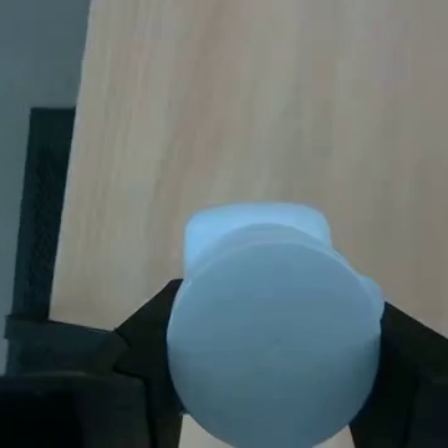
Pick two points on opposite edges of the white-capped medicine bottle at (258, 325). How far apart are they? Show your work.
Physical span ≈ 4.0 cm
Endpoints: (168, 325), (380, 325)
Span in the image = 380 - 168 = 212 px
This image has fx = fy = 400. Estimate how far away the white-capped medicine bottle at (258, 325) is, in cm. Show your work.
Depth = focal length · physical span / span in the image = 400 · 4.0 / 212 = 7.5 cm
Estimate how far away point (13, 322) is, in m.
0.19
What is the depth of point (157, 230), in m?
0.21
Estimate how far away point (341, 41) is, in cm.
19.6
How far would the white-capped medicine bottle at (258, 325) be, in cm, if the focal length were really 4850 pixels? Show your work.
Depth = focal length · physical span / span in the image = 4850 · 4.0 / 212 = 91.5 cm
